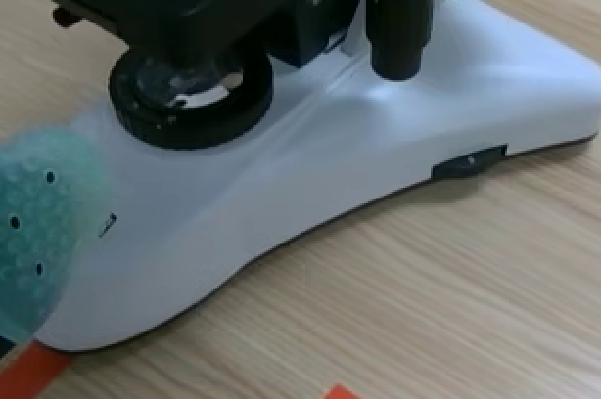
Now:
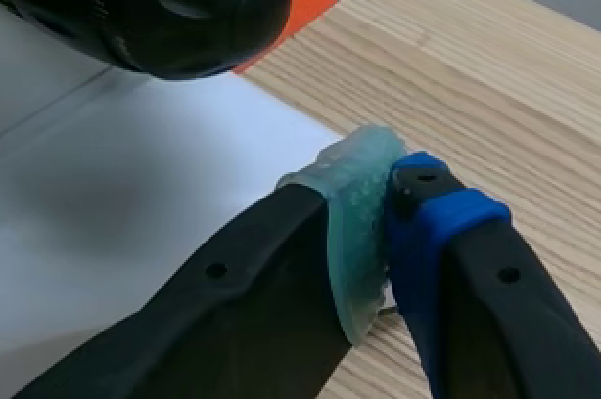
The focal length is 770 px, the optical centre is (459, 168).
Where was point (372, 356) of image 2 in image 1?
[571, 169]
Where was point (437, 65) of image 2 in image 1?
[572, 5]
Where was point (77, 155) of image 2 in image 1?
hidden
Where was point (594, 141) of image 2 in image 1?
out of view
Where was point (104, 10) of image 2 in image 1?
out of view
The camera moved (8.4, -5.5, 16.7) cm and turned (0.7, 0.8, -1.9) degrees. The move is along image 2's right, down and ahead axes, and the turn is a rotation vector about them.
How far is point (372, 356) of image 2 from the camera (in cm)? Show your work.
Match in image 1: (571, 169)
Lens distortion: small
With the camera's turn undone = (571, 169) rotated by (-0.7, -0.8, 1.9) degrees = (560, 182)
Disparity in x = 560 - 372 = 188 px
Pixels from centre = 560 - 459 = 101 px
Depth = (focal length * move right - pixels from centre * move ahead) / disparity = (770 * 8.4 - 101 * 16.7) / 188 = (6468 - 1686.7) / 188 = 4781.3 / 188 = 25.4 cm
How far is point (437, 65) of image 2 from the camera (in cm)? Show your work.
Match in image 1: (572, 5)
Lens distortion: small
With the camera's turn undone = (572, 5) rotated by (-0.7, -0.8, 1.9) degrees = (566, 19)
Disparity in x = 566 - 437 = 129 px
Pixels from centre = 566 - 459 = 107 px
Depth = (focal length * move right - pixels from centre * move ahead) / disparity = (770 * 8.4 - 107 * 16.7) / 129 = (6468 - 1786.9) / 129 = 4681.1 / 129 = 36.3 cm
